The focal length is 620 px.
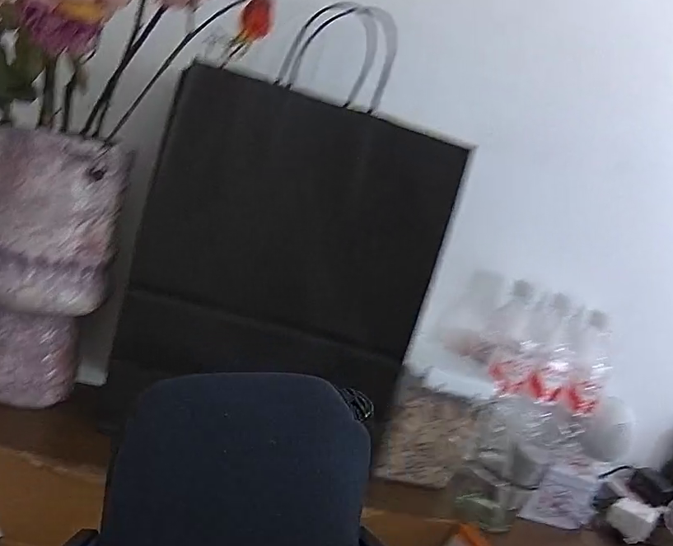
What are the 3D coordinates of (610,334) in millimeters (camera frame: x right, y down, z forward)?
(362, 65, 749)

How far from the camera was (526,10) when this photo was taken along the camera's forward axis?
0.638 m

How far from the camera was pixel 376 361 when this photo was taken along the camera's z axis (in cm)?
54.5

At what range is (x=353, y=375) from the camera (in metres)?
0.543

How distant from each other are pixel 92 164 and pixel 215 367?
20.0 cm

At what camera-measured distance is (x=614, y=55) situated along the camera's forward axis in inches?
26.61

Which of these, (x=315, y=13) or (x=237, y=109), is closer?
(x=237, y=109)

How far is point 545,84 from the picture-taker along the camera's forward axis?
2.165ft

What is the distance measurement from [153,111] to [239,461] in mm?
484

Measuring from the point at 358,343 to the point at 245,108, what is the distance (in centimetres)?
22.4

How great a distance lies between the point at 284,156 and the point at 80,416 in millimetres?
292

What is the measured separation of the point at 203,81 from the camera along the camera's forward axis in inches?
19.05

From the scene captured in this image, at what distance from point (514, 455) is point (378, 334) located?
0.211m

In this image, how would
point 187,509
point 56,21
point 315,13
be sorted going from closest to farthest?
1. point 187,509
2. point 56,21
3. point 315,13

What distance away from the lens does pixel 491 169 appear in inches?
26.04

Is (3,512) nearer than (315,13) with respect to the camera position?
Yes

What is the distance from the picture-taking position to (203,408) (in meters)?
0.135

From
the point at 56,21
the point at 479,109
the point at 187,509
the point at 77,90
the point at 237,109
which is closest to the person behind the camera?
the point at 187,509

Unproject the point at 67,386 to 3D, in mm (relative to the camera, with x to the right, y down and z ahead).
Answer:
(-243, 99, 513)

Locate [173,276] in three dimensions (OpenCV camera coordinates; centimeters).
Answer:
(-13.3, 0.1, 49.5)

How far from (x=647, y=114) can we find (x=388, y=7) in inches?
14.22

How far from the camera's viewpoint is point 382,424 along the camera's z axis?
1.838ft

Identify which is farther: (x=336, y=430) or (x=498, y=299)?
(x=498, y=299)
